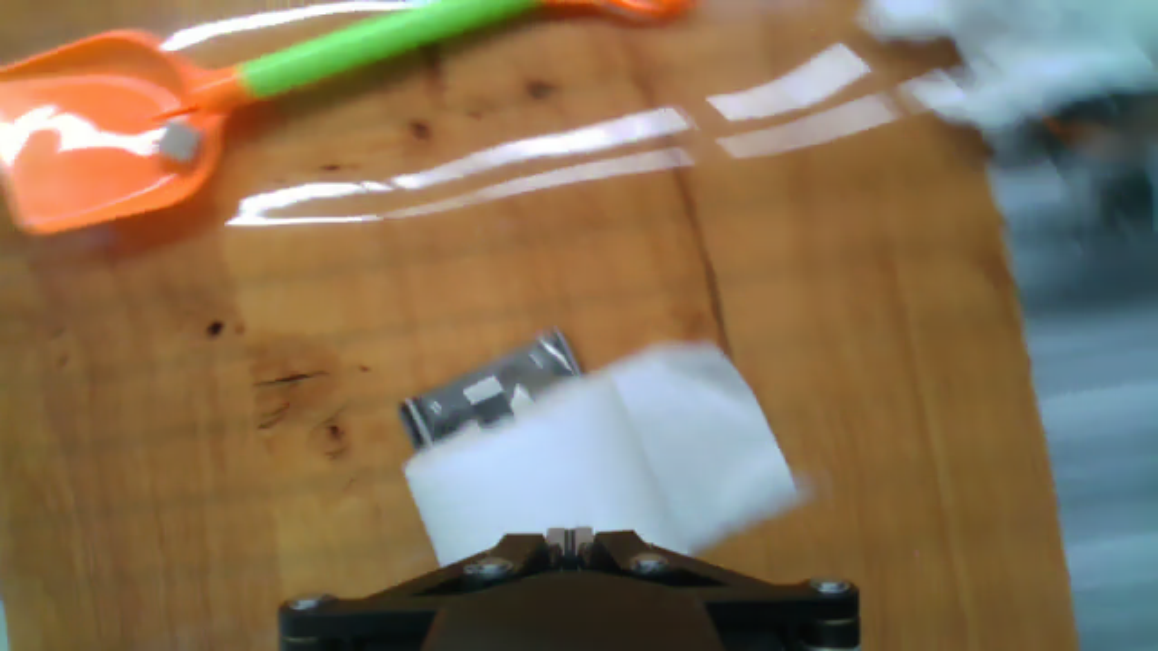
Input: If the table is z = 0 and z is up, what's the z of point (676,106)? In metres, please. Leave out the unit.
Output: 0.00
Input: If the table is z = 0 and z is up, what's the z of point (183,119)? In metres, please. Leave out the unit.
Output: 0.02
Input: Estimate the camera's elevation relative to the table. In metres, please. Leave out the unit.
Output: 0.47
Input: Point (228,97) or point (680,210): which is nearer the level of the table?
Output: point (680,210)
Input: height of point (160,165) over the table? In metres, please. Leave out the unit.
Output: 0.02
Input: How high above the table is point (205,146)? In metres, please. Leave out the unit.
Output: 0.02
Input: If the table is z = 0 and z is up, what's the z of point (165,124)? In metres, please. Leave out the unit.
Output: 0.02
